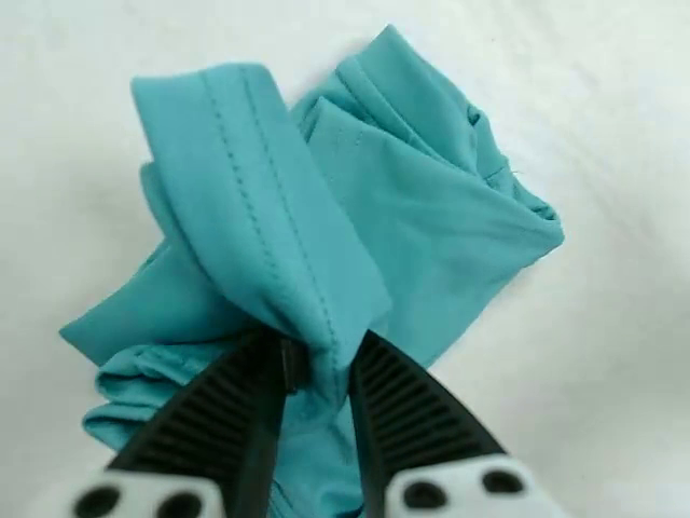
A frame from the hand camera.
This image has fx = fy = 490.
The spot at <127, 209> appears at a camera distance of 21.1 cm.
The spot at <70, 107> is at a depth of 20.8 cm.
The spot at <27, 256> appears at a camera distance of 21.3 cm.
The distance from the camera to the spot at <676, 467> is 22.1 cm.
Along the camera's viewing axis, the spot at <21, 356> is 21.6 cm out.
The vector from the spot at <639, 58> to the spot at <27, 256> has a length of 27.6 cm.
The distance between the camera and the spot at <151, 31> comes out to 20.5 cm.
